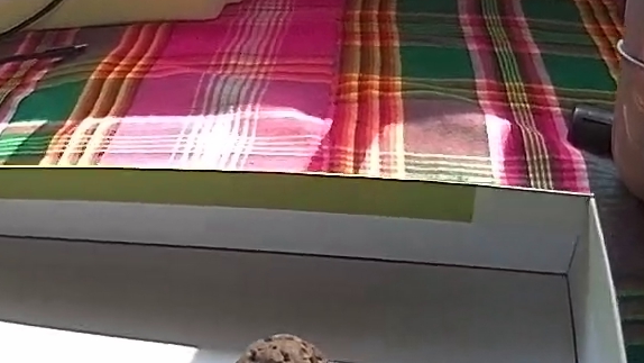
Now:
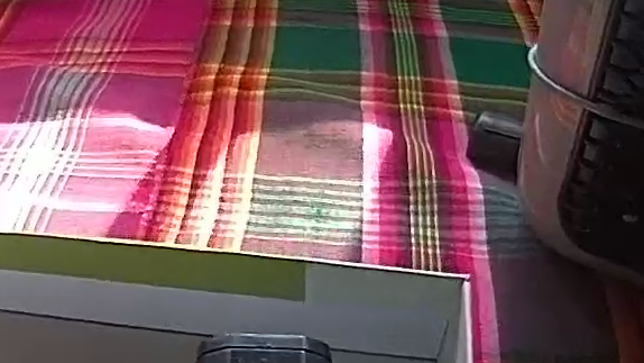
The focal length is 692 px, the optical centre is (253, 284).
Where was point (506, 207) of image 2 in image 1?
[604, 173]
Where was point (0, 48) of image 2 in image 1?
[161, 60]
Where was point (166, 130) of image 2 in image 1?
[325, 121]
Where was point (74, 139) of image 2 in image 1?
[247, 128]
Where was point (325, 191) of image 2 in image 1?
[462, 164]
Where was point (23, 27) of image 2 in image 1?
[177, 44]
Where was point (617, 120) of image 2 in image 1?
out of view
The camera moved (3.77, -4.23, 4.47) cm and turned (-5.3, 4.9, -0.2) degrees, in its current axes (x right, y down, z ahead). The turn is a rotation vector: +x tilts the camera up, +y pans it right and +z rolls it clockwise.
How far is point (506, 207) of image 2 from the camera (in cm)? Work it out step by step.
Match in image 1: (604, 173)
Lens distortion: too large to triangulate
Depth by eye ≈ 21.0 cm
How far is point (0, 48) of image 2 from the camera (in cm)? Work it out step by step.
Match in image 1: (161, 60)
Lens distortion: too large to triangulate
Depth by eye ≈ 29.0 cm
